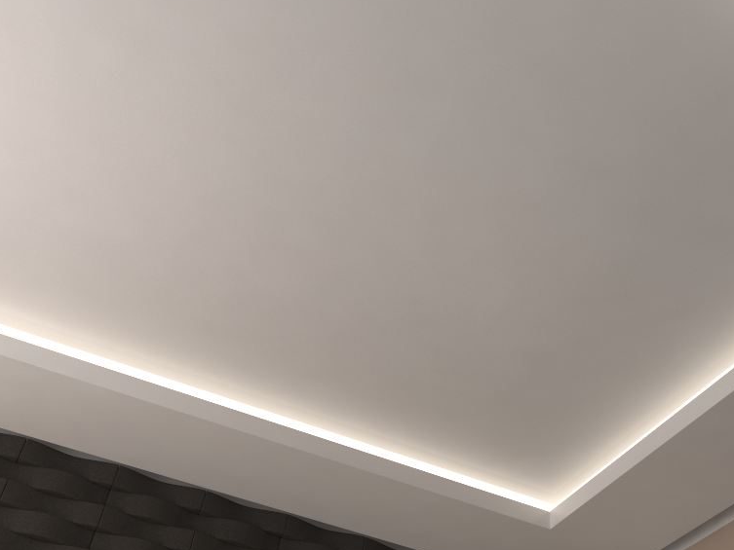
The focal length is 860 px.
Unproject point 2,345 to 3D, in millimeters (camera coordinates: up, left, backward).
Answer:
(-271, 1404, -3433)

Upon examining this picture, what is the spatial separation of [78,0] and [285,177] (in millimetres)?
790

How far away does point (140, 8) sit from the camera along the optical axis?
2.44m

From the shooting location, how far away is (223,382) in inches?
145

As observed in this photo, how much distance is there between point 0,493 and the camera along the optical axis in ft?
11.9

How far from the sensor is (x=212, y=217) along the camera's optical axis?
118 inches

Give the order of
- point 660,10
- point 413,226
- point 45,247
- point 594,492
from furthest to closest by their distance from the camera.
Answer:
point 594,492 → point 45,247 → point 413,226 → point 660,10

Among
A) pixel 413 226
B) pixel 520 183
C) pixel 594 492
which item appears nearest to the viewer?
pixel 520 183

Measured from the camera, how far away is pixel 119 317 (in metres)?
3.45

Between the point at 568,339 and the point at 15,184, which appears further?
the point at 568,339

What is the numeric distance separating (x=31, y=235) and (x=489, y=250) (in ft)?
5.36

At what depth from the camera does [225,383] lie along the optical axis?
370 centimetres

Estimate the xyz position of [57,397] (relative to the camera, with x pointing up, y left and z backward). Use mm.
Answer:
(-498, 1251, -3581)

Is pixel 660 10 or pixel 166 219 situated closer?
pixel 660 10

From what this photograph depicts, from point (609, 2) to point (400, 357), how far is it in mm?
1684

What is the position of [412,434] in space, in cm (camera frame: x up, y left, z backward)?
(-72, -21, -384)

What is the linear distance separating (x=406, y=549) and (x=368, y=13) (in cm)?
290

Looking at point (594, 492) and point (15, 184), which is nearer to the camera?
point (15, 184)

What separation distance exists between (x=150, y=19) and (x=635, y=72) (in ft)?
4.51

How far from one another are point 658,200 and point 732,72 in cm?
50

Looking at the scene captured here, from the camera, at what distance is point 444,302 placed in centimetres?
317

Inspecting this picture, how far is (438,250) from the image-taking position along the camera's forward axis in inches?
117

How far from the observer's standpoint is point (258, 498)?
13.2 feet
